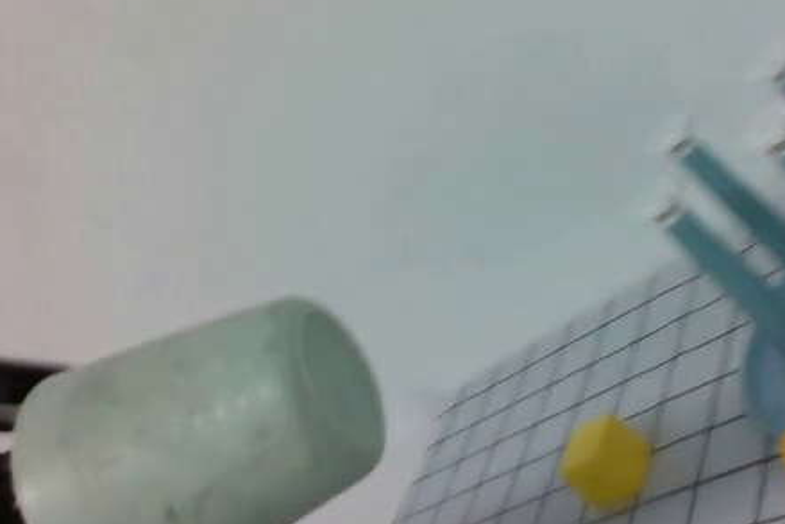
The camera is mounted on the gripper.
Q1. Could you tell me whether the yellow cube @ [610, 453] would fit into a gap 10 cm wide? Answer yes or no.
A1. Yes

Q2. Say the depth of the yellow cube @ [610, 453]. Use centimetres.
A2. About 56.7 cm

